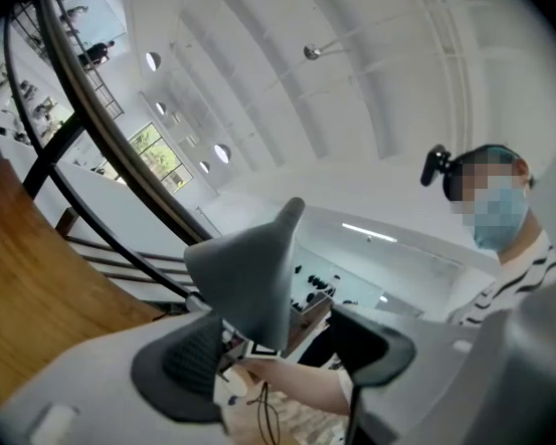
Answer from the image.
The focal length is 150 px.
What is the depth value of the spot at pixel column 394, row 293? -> 269.8cm.
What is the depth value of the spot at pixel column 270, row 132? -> 421.6cm.
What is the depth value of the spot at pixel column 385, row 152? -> 247.2cm.
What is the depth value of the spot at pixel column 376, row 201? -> 177.5cm.
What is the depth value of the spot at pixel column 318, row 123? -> 316.7cm.
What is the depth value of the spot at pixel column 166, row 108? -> 445.6cm.
